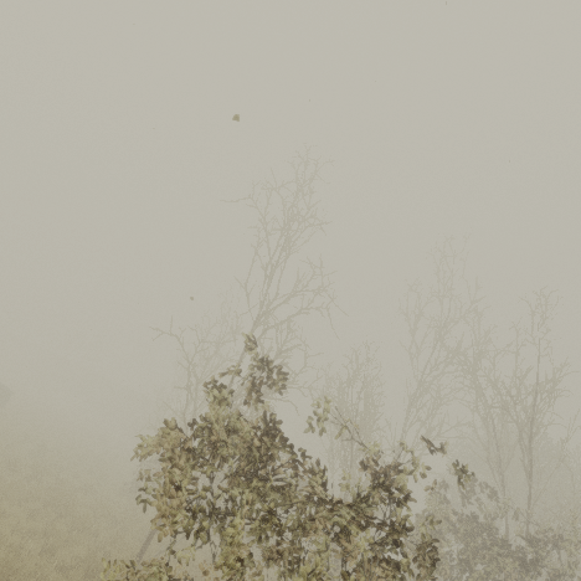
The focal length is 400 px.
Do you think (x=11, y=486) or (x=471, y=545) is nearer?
(x=471, y=545)

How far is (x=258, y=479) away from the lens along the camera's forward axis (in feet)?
17.2

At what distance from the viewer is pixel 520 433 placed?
11.7m

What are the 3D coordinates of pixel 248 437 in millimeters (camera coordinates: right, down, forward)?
(-451, 1709, 4805)

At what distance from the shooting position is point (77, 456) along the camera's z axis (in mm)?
22978

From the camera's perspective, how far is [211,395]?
4907 mm

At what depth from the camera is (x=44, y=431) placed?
25.5m

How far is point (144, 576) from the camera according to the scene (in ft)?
14.8

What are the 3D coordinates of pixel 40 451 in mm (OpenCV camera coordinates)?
(-11173, 7232, 19528)

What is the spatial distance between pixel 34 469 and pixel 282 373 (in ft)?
44.2

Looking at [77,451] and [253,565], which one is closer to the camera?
[253,565]

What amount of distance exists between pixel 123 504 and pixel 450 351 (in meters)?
14.7

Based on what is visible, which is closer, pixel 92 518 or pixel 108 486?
pixel 92 518

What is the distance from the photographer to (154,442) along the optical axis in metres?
4.89

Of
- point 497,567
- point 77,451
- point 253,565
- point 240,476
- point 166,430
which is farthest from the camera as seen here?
point 77,451

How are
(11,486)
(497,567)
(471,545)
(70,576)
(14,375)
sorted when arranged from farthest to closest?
(14,375), (11,486), (471,545), (497,567), (70,576)

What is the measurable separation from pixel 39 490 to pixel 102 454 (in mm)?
16689

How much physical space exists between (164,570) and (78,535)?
8272 mm

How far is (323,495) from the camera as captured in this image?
4.86 meters
